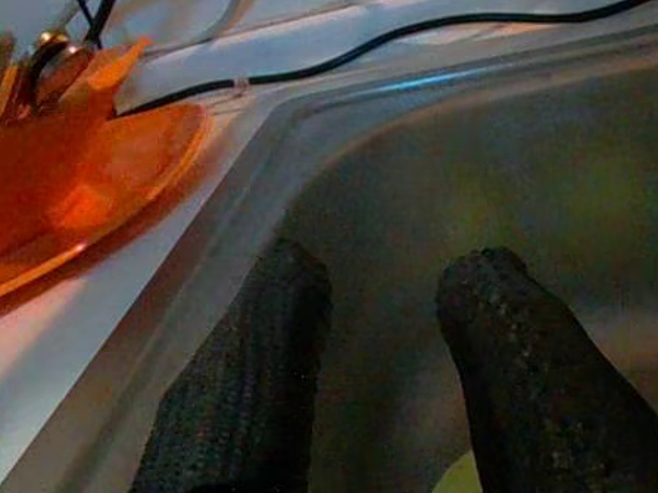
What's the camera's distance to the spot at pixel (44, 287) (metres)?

0.233

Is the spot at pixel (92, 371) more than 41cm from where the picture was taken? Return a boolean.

false

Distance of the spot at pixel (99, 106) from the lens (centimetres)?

24.1

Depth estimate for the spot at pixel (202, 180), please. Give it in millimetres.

290

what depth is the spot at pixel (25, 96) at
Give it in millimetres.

204

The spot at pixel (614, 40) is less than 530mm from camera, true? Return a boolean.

true

